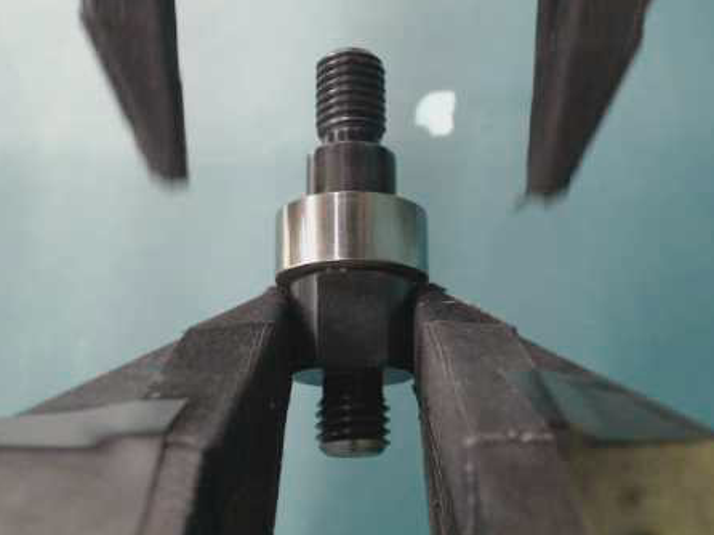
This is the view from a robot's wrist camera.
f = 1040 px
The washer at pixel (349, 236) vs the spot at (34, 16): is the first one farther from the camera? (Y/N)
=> N
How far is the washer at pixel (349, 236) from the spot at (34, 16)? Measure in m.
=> 0.206 m
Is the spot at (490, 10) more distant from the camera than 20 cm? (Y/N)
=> Y
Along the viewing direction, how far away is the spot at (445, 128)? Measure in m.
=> 0.286 m
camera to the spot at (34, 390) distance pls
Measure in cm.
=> 27.8 cm
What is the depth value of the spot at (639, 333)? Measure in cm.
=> 26.7 cm
